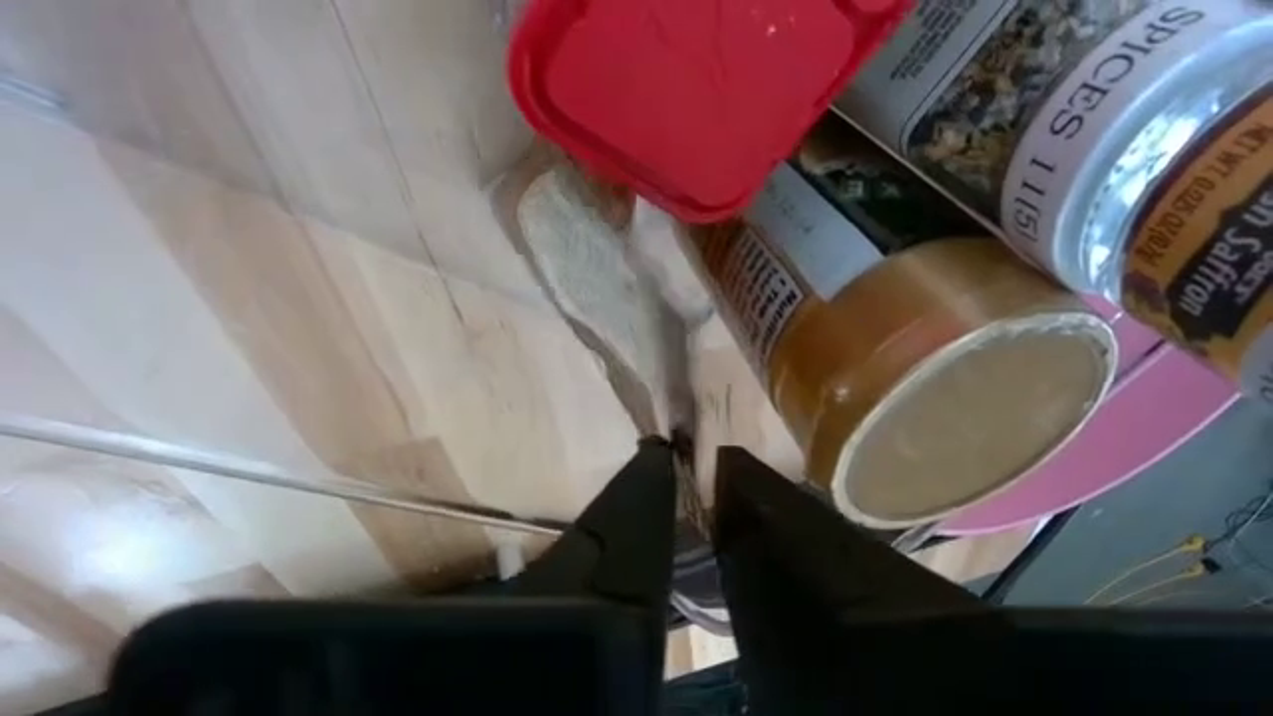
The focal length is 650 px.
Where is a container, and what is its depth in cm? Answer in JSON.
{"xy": [935, 360], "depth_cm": 11.0}
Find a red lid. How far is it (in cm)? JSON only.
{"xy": [679, 88], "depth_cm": 9.4}
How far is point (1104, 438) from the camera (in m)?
0.261
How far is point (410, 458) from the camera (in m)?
0.247
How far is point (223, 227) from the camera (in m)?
0.174
